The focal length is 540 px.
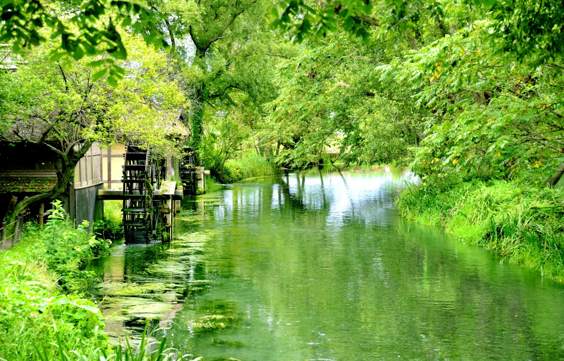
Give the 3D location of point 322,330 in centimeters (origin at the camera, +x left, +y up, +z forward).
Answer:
(-64, -237, 845)

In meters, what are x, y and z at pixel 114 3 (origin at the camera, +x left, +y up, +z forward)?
(1.25, 1.33, 4.02)

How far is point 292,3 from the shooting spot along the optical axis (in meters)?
4.22

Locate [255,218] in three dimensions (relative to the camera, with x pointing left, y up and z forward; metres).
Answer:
(1.05, -1.50, 21.05)

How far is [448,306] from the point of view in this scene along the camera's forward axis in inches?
379

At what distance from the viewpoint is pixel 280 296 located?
10.4m

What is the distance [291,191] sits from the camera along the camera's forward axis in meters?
31.4

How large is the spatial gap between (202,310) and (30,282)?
3.85 m

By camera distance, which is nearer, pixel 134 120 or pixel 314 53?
pixel 134 120

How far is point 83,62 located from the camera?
11141 millimetres

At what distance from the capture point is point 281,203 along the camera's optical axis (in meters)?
25.8

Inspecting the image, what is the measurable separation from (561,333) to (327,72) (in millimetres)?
13351

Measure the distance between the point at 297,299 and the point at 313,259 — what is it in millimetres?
3640

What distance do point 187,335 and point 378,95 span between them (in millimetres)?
13269

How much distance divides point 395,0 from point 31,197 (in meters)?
10.1

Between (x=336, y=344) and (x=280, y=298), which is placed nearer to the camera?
(x=336, y=344)

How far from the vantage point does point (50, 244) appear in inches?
406

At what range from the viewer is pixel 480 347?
7.60 m

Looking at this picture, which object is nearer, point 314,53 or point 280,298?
point 280,298

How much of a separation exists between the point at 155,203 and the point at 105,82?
8056 mm

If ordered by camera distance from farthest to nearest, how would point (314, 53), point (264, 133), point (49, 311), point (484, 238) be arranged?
1. point (264, 133)
2. point (314, 53)
3. point (484, 238)
4. point (49, 311)

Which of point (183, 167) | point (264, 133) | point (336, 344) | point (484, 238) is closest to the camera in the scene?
point (336, 344)

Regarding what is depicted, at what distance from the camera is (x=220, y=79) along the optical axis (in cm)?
2956
